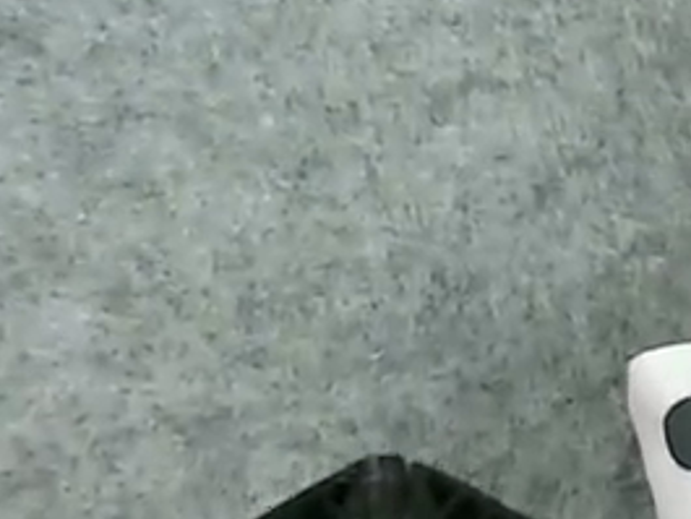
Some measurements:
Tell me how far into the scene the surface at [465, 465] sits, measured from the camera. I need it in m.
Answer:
0.167
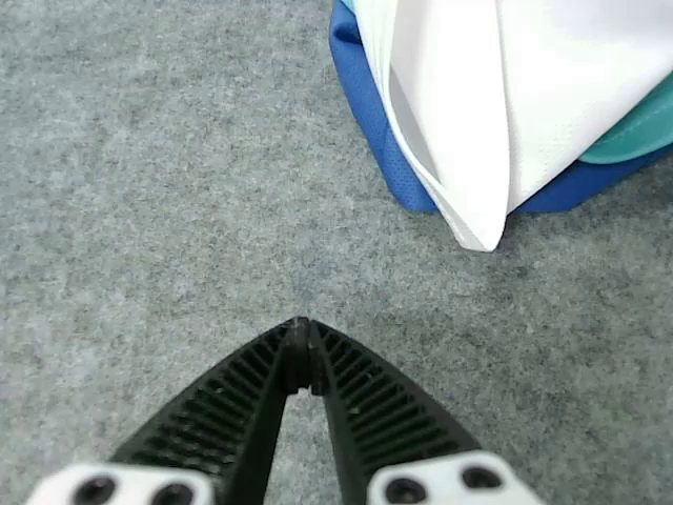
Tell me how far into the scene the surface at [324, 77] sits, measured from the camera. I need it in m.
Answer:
0.180
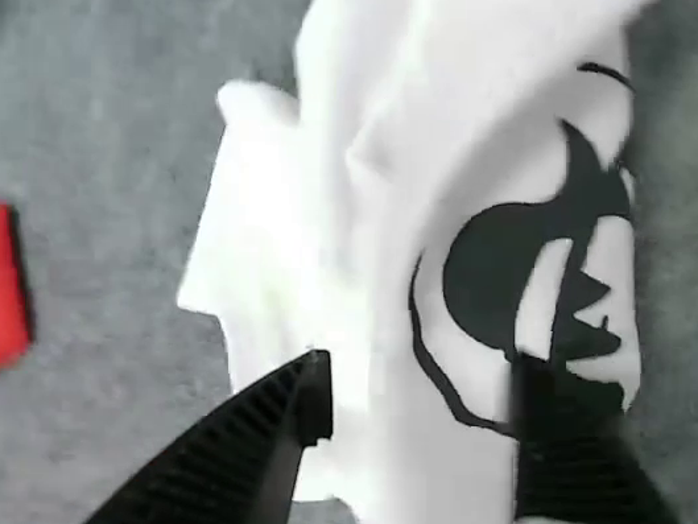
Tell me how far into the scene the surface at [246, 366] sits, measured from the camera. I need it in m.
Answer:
0.185
